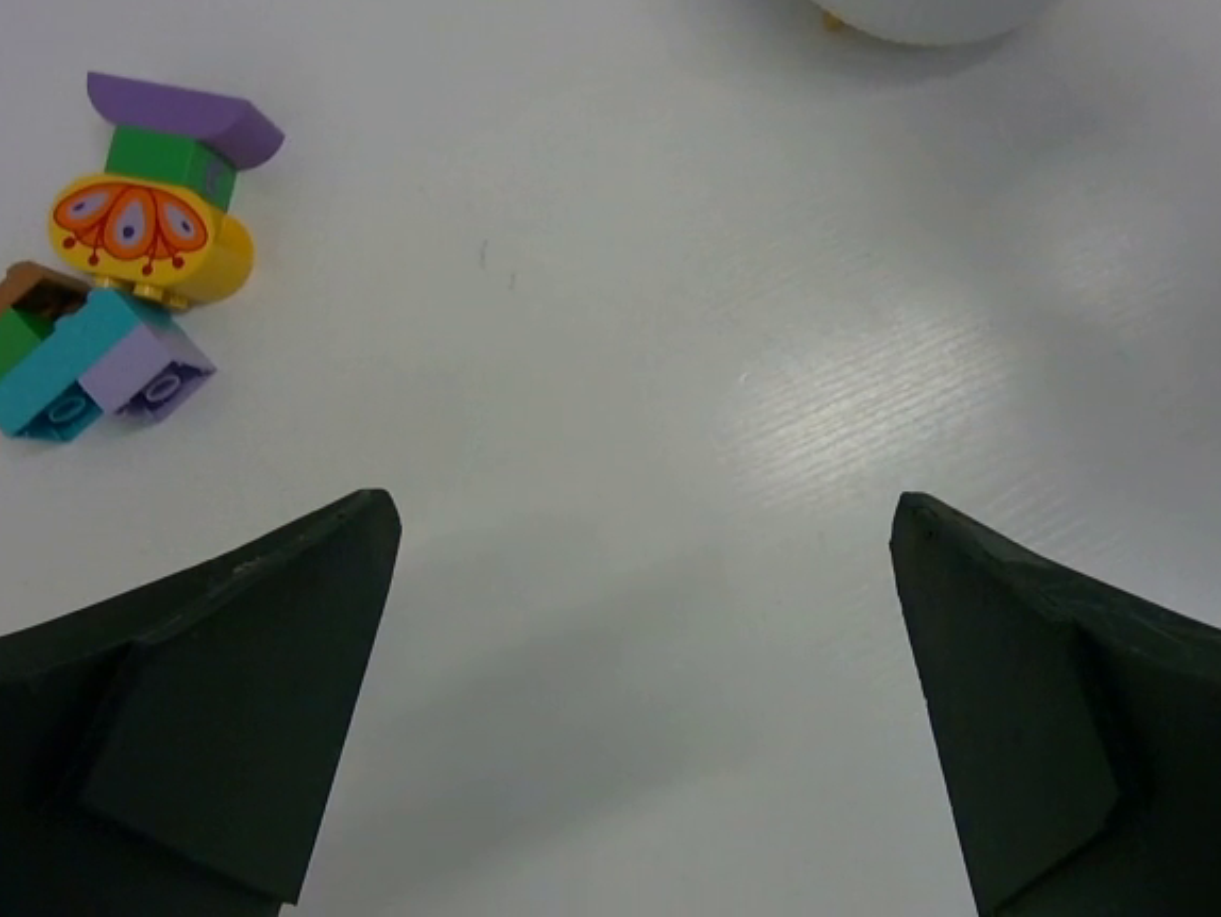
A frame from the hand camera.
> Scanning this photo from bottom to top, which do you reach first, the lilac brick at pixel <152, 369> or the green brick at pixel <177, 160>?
The lilac brick.
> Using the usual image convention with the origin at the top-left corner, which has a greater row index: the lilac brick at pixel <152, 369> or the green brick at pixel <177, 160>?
The lilac brick.
